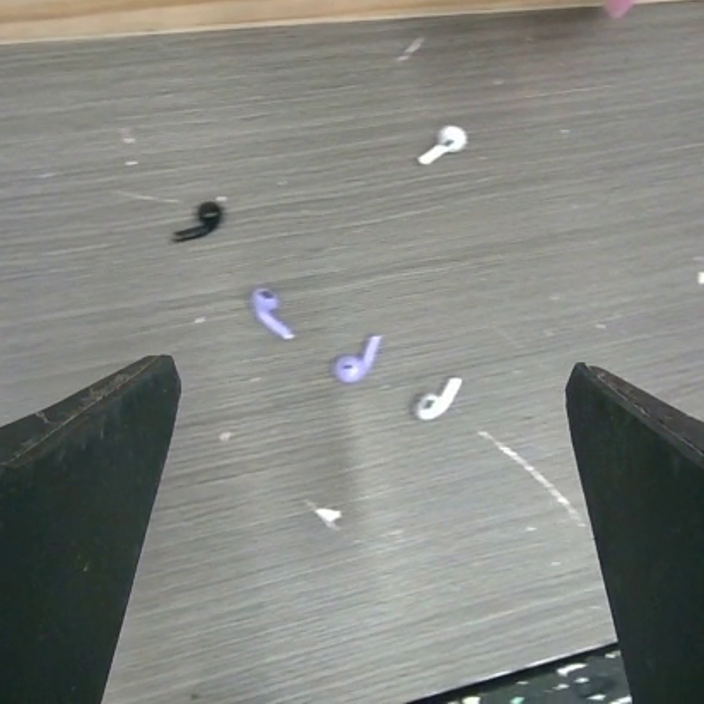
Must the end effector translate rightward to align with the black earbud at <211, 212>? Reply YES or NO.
NO
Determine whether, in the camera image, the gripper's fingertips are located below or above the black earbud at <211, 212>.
below
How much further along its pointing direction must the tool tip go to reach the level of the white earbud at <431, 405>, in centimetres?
10.9
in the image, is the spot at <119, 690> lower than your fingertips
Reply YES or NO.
YES
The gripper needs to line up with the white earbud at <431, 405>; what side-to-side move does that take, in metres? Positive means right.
0.031
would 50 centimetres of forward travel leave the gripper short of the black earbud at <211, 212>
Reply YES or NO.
NO
